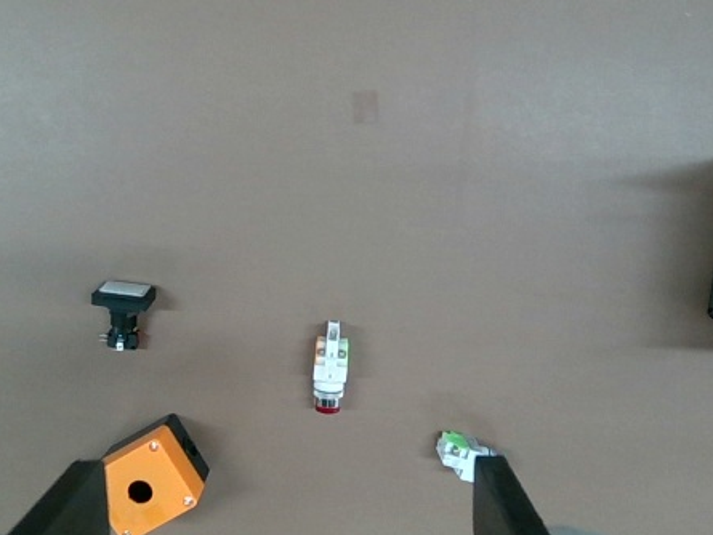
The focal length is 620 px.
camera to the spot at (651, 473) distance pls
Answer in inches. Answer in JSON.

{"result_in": 24.9}

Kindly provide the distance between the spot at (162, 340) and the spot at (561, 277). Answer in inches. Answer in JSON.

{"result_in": 15.1}

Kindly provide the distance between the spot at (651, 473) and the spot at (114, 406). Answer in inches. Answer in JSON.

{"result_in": 20.9}

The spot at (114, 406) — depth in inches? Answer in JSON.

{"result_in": 23.4}

